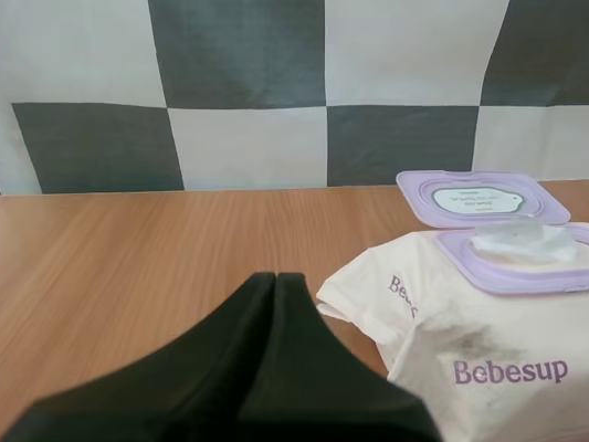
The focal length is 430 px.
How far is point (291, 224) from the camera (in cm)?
37.3
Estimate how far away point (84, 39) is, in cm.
37.8
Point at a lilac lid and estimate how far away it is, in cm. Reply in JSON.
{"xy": [446, 199], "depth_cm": 27.9}
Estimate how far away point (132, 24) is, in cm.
37.4
